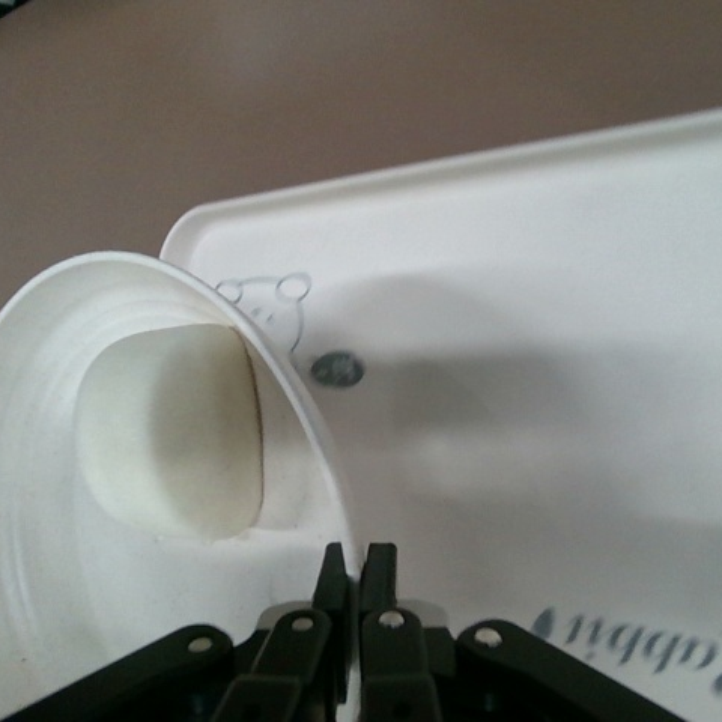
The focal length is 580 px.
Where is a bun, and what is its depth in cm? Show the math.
Position in the image: (169, 429)
Edges: (158, 330), (178, 536)
Span in the image = √((178 − 158)² + (536 − 330)²) = 207 px
Actual span ≈ 6.5 cm
Depth = focal length × actual span ÷ span in the image = 580 × 6.5 ÷ 207 = 18.2 cm
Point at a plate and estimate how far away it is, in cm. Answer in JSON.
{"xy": [20, 527], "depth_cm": 22.3}
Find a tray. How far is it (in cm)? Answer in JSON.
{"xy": [591, 378], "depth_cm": 20.5}
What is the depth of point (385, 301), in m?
0.242
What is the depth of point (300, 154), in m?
0.269
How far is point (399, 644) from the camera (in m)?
0.109
